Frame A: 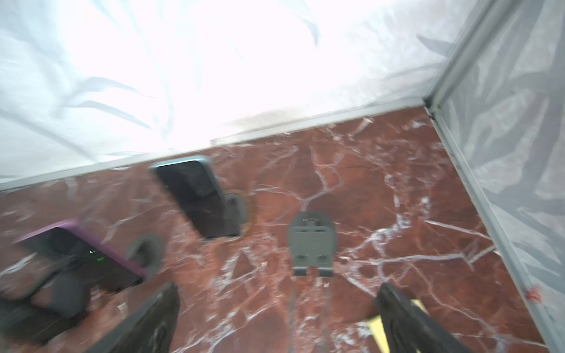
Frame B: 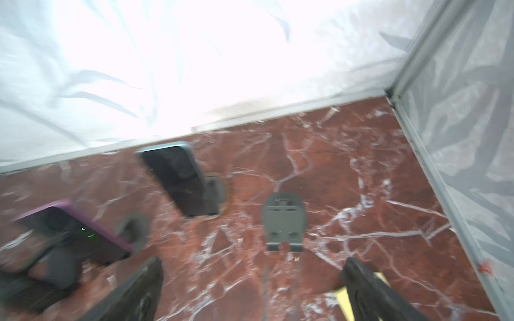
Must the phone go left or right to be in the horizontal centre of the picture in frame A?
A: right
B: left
A
